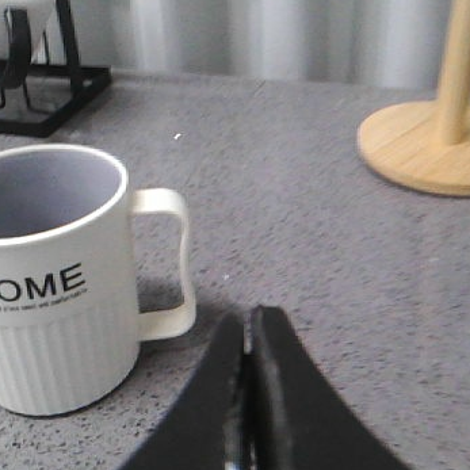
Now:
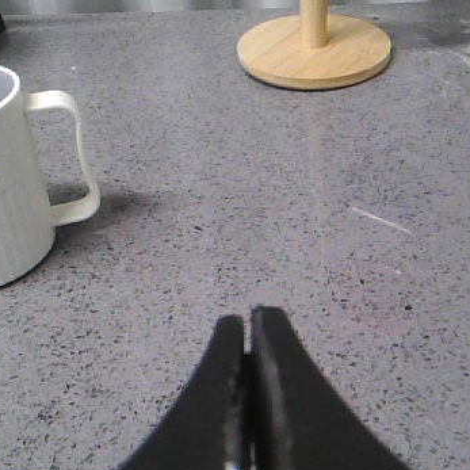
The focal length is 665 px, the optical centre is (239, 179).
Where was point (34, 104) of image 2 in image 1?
[140, 206]
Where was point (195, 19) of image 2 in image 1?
[311, 92]
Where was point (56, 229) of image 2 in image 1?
[142, 344]
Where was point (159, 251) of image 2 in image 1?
hidden
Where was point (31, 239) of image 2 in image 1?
[114, 359]
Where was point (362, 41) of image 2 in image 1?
out of view
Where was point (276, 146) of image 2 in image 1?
[402, 265]
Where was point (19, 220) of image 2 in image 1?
[104, 338]
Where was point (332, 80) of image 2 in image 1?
[469, 187]
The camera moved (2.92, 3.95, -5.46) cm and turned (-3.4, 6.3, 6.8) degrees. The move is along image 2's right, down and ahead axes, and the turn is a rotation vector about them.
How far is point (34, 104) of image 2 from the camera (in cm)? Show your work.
Same point in image 1: (140, 206)
Lens distortion: small
With the camera's turn undone = (140, 206) rotated by (3.4, -6.3, -6.8) degrees = (66, 183)
Parallax in y = 183 - 104 = 79 px
Pixels from centre = 183 - 179 = 4 px
Depth = (focal length * move down - pixels from centre * move ahead) / parallax = (665 * 3.95 - 4 * (-5.46)) / 79 = (2626.75 - (-21.84)) / 79 = 2648.59 / 79 = 33.5 cm
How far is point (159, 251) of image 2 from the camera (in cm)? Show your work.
Same point in image 1: hidden, so can't triangulate
Estimated depth ≈ 36.6 cm
